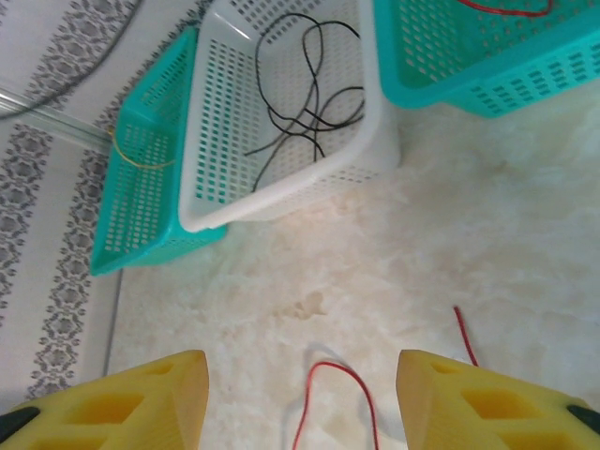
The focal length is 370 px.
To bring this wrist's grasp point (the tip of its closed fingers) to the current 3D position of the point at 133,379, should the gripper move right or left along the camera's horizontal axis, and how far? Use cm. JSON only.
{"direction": "left", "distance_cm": 3.4}

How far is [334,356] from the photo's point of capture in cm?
35.1

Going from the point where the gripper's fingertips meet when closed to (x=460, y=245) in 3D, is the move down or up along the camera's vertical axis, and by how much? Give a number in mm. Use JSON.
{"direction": "up", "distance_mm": 22}

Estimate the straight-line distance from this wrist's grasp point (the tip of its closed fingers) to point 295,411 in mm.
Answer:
309

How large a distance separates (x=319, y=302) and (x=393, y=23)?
10.12 inches

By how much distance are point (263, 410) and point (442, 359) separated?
35.9 cm

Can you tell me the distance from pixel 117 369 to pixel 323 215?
518mm

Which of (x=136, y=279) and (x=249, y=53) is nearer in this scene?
(x=249, y=53)

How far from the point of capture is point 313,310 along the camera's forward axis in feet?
1.26

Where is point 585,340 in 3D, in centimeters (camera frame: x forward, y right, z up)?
(22.7, 17.7, -6.9)

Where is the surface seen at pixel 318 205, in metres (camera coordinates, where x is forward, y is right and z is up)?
(0.419, 0.020, 0.026)

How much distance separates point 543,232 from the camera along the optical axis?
0.845ft

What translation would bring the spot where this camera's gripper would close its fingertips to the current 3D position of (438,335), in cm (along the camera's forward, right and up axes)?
(19.6, 10.8, -4.8)

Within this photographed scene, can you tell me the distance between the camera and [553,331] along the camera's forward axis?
0.24 metres

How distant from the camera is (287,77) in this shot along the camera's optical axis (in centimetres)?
51.0

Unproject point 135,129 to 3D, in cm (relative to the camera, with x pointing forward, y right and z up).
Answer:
(69.8, -31.4, 18.9)

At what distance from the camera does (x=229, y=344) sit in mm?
463

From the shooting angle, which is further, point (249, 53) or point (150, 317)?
point (150, 317)

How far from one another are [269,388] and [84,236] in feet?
2.01

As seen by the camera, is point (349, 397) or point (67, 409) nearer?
point (67, 409)

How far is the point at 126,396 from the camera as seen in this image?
2.77 inches

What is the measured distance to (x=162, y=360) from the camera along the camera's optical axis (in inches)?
3.28

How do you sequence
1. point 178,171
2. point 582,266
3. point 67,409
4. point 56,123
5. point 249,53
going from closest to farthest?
1. point 67,409
2. point 582,266
3. point 178,171
4. point 249,53
5. point 56,123

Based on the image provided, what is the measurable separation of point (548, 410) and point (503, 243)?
9.37 inches

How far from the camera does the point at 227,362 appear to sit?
45.7 cm

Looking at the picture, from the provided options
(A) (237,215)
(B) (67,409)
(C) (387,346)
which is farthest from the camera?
(A) (237,215)

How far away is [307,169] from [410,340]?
16.4cm
